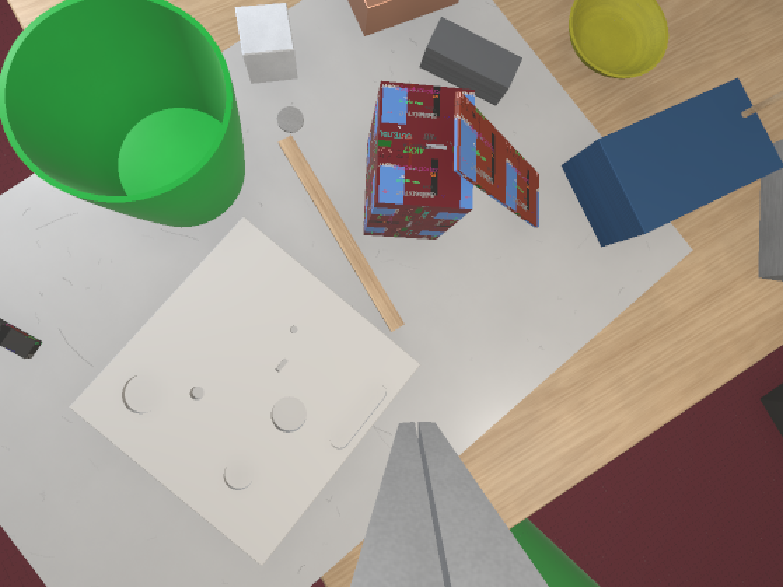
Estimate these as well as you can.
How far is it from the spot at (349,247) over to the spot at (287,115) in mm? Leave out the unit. 135
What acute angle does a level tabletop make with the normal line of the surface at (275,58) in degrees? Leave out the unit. 2
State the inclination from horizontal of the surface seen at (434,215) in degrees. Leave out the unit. 90
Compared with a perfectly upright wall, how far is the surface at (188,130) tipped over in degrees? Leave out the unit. 90
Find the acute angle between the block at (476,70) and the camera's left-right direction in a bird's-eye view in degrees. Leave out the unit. 25
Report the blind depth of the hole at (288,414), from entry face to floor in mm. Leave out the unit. 8
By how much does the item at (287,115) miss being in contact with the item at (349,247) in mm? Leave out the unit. 4
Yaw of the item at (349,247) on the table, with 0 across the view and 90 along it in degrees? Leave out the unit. 59
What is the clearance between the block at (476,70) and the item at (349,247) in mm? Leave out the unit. 142
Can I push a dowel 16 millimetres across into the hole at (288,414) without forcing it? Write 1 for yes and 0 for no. 1
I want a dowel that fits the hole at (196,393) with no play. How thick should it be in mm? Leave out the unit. 11
